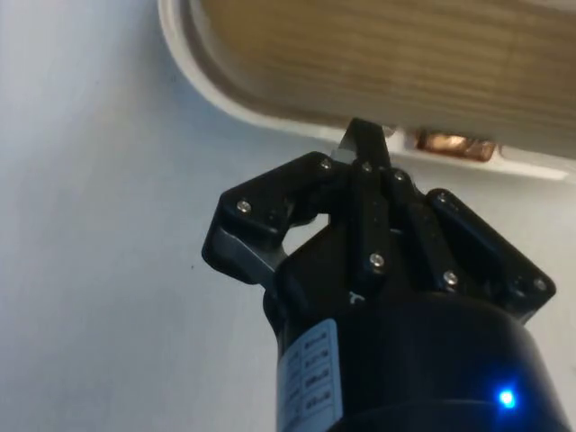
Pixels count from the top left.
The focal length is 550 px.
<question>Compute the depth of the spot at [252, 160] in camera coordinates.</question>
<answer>approximately 0.463 metres</answer>
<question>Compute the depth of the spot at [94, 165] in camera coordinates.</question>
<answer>approximately 0.464 metres</answer>
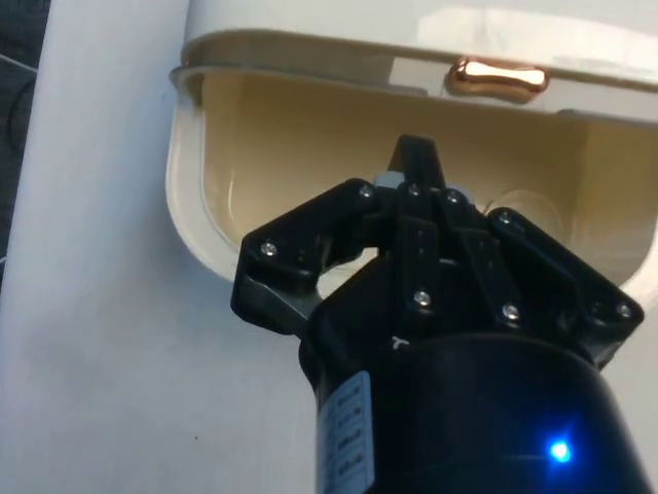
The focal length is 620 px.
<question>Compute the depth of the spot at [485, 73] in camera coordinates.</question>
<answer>approximately 0.314 metres</answer>
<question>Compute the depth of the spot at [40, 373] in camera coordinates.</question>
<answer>approximately 0.549 metres</answer>
